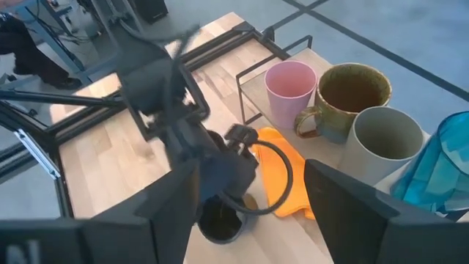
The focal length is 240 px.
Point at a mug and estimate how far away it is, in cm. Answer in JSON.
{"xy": [354, 89], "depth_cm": 39.5}
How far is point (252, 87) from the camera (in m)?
0.521
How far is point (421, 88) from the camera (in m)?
1.601
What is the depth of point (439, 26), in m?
1.882
